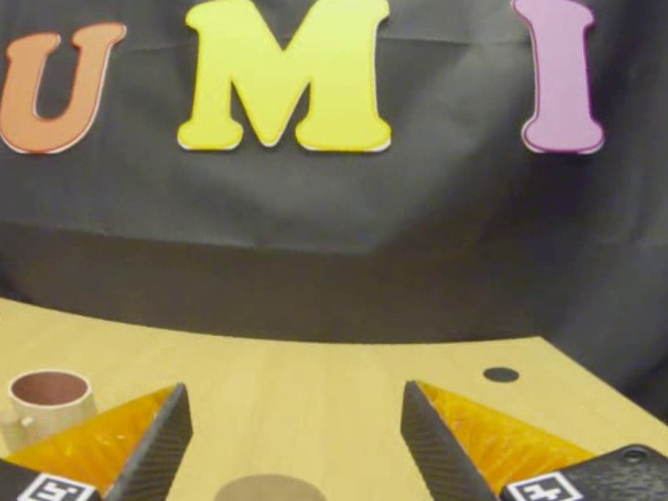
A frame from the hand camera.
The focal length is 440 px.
I want to know how far pixel 496,376 is from the camera.
(A) 339 mm
(B) 571 mm
(C) 201 mm
(D) 963 mm

(B) 571 mm

What is the depth value of pixel 297,357?
(A) 630 mm
(B) 1312 mm
(C) 2734 mm

(A) 630 mm

What depth does the camera see pixel 588,164 at?
(A) 340 mm
(B) 599 mm
(C) 1055 mm

(B) 599 mm

What is the depth value of pixel 386,497?
(A) 334 mm
(B) 665 mm
(C) 471 mm
(D) 236 mm

(A) 334 mm

Q: distance between pixel 588,164 and pixel 329,47?
(A) 474 mm
(B) 132 mm
(C) 250 mm
(D) 898 mm

(A) 474 mm

